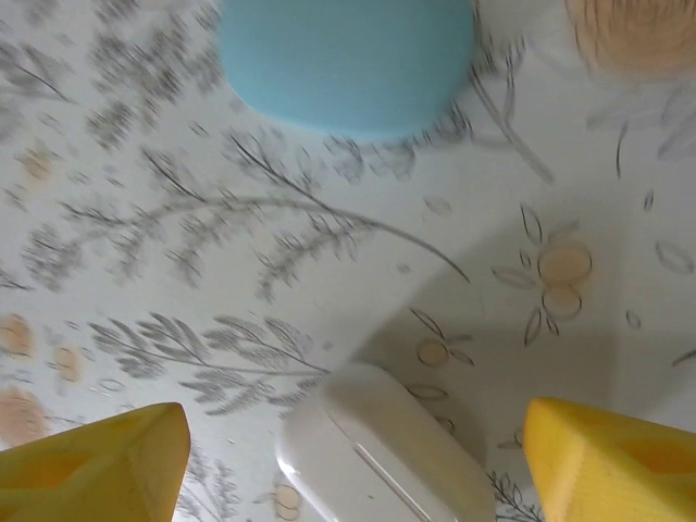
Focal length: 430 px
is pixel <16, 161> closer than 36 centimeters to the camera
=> Yes
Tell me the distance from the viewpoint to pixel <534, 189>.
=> 10.8 centimeters
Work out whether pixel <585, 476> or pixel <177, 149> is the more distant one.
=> Pixel <177, 149>
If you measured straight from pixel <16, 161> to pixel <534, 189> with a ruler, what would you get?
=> 17.6 centimeters
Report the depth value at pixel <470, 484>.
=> 11.1 centimeters
